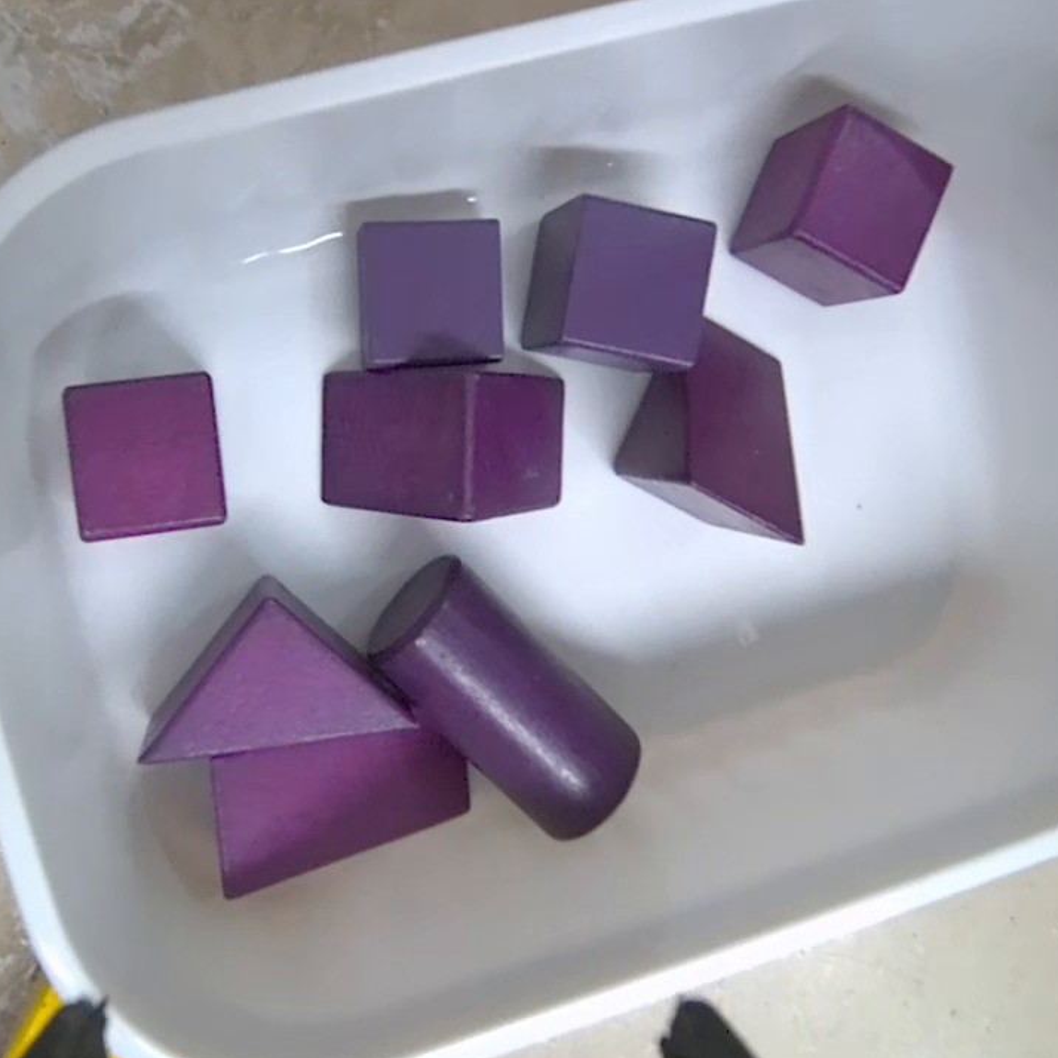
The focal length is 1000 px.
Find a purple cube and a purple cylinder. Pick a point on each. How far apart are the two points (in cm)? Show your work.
Purple cube: at (621, 275), depth ~ 20.8 cm
Purple cylinder: at (483, 683), depth ~ 20.8 cm
Difference in the image plane ~ 8.5 cm
Depth difference = 20.8 - 20.8 = 0.0 cm
Total distance = sqrt(difference in the image plane**2 + depth difference**2) = sqrt(8.5**2 + 0.0**2) = 8.5 cm
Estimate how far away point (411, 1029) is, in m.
0.182
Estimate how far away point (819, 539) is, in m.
0.250
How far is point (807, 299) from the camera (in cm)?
24.4
